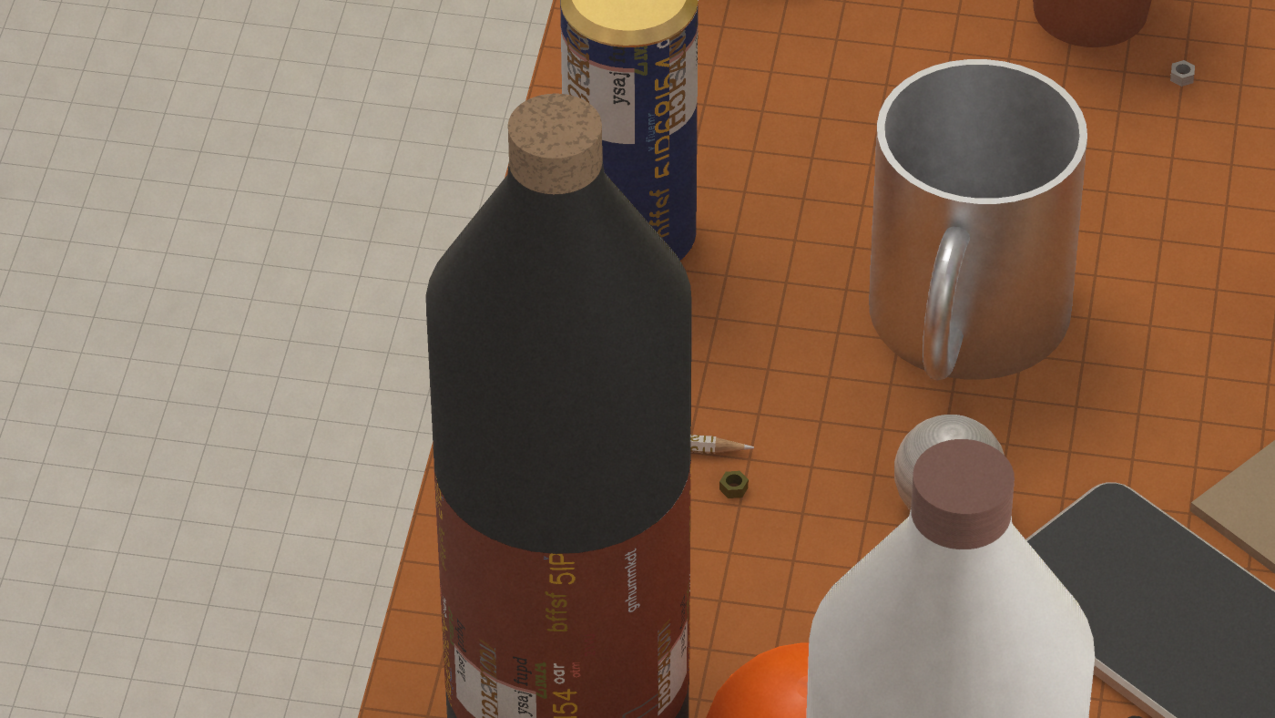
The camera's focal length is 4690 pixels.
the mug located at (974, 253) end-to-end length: 0.13 m
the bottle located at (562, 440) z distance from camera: 1.54 m
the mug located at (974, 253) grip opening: 0.08 m
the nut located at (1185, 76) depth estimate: 1.96 m
